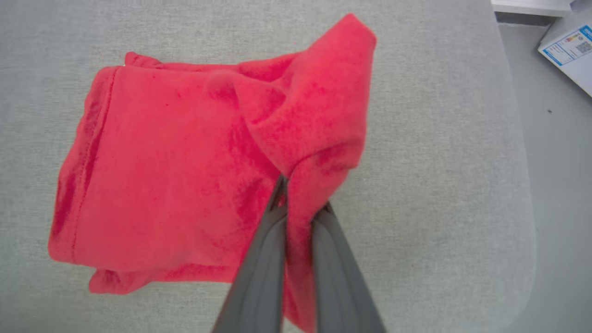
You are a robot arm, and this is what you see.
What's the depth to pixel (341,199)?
About 0.190 meters from the camera.
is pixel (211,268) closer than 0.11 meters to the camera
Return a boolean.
false
